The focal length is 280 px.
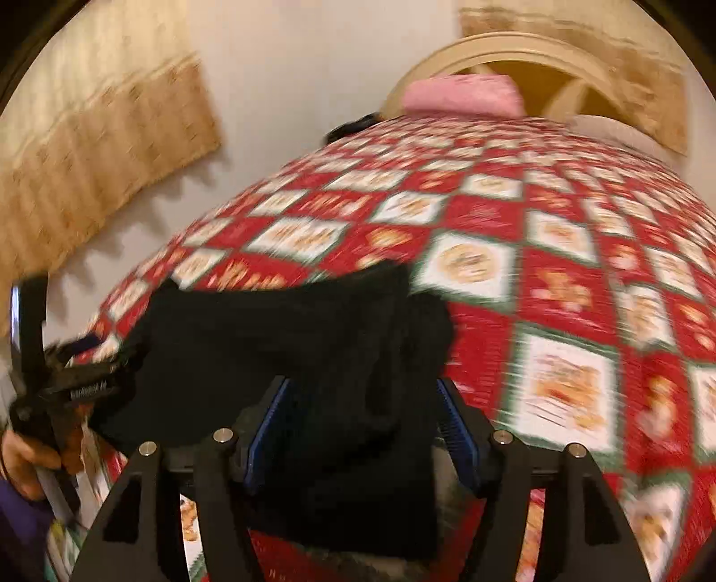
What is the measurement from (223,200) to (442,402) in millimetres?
1548

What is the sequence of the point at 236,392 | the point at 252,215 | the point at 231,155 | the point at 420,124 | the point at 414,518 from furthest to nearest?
the point at 231,155, the point at 420,124, the point at 252,215, the point at 236,392, the point at 414,518

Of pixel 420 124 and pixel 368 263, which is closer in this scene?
pixel 368 263

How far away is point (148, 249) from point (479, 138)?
4.608 feet

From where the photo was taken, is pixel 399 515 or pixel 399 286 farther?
pixel 399 286

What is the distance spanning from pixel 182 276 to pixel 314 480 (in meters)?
0.323

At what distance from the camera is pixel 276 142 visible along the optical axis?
4.718 ft

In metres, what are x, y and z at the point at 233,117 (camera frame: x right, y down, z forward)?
(-0.703, -1.053, 1.129)

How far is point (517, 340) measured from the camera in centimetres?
16.1

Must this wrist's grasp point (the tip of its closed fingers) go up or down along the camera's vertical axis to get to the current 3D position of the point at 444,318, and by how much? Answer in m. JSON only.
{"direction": "up", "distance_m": 0.029}

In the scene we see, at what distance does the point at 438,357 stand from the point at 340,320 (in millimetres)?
72

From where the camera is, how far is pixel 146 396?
172mm

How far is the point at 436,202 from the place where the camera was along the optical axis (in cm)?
31.3

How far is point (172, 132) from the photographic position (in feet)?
2.778

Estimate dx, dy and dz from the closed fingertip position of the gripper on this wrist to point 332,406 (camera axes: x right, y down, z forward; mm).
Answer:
(-17, 19, 19)

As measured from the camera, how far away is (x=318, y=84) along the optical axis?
4.883ft

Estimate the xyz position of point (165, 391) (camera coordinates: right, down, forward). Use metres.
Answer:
(-0.157, 0.066, 0.174)

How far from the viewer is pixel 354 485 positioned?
118 mm

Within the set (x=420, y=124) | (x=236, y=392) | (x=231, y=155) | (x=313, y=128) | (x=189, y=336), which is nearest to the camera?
(x=236, y=392)

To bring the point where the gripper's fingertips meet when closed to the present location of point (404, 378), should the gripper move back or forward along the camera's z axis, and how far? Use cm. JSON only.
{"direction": "forward", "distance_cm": 3.0}

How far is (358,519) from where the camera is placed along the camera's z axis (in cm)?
10.4

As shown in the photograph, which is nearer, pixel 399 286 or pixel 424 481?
pixel 424 481

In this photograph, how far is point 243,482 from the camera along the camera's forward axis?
0.188 ft

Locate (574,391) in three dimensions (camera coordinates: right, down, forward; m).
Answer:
(0.130, 0.051, 0.126)

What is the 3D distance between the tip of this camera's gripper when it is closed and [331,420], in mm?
32

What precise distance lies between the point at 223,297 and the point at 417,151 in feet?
1.757

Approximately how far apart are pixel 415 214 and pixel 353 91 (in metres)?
1.781
